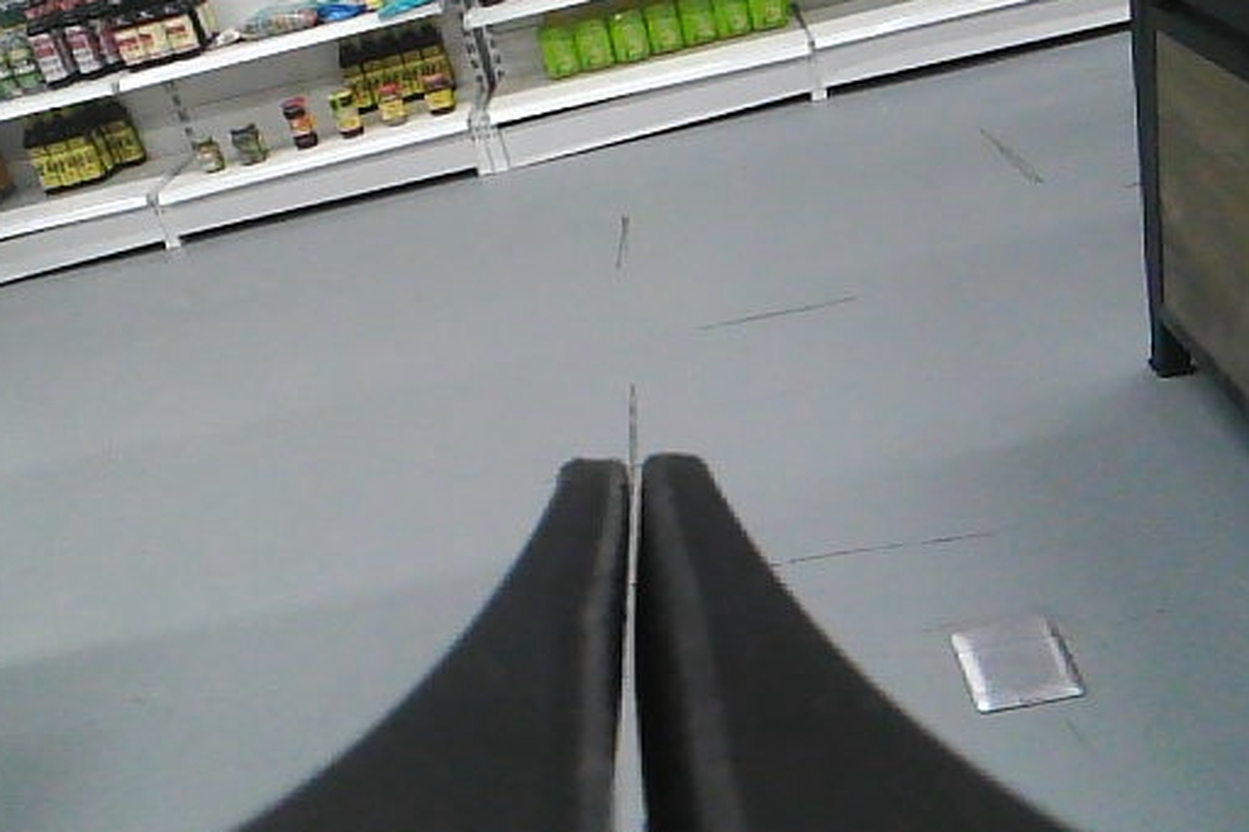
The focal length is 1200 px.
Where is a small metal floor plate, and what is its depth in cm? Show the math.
Pixel: (1016, 662)
Endpoints: (964, 675), (1069, 653)
Size in pixels = √((1069 − 964)² + (675 − 653)²) = 107 px
Actual size ≈ 11.6 cm
Distance = focal length × actual size / size in pixels = 1200 × 11.6 / 107 = 130.1 cm
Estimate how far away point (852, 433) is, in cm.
179.1
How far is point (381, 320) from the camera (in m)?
2.574
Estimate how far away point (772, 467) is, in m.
1.761
